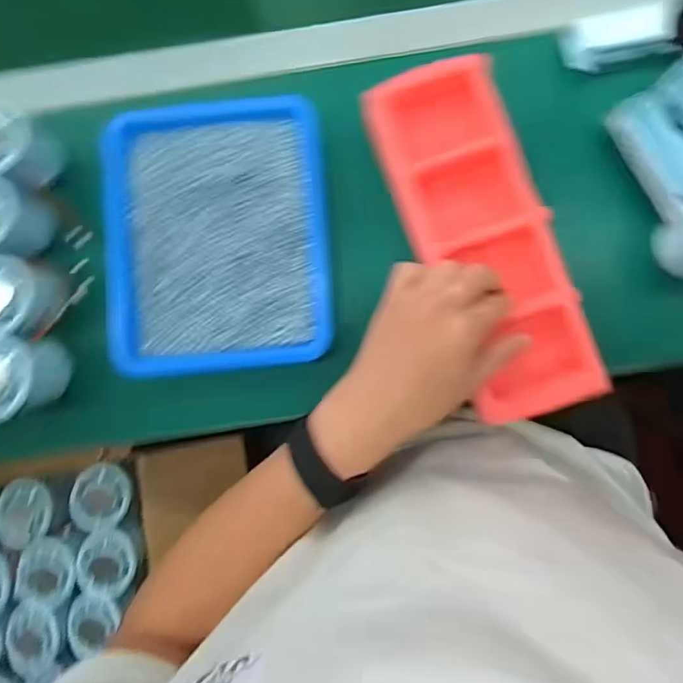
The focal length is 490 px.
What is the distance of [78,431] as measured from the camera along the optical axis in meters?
0.57

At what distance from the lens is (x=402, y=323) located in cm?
33.3

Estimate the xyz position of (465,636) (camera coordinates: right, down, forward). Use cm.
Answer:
(5.4, 12.2, 22.9)

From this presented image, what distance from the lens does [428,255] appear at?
378 mm

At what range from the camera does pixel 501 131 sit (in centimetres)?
35.4

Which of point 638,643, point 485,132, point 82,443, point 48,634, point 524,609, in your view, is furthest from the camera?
point 82,443

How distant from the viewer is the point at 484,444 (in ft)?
1.40

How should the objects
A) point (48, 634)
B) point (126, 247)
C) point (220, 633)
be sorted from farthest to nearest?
point (48, 634) → point (126, 247) → point (220, 633)

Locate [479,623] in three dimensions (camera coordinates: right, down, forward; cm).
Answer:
(6.1, 12.0, 23.4)

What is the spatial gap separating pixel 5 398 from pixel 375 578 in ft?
0.95

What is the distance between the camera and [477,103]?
0.35m

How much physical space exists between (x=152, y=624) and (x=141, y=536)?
171 mm

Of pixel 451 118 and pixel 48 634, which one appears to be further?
pixel 48 634

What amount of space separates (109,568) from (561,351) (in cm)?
44.9

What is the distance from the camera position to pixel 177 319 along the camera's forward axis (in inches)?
16.26

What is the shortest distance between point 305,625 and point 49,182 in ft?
1.29

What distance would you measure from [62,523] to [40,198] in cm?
31.5

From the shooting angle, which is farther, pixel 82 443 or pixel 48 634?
pixel 82 443

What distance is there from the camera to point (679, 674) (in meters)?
0.20

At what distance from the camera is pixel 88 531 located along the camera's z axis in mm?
515

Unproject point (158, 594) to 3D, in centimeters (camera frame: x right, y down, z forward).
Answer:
(-12.4, 16.8, 37.3)

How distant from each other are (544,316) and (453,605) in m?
0.20

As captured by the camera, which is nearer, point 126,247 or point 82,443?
point 126,247
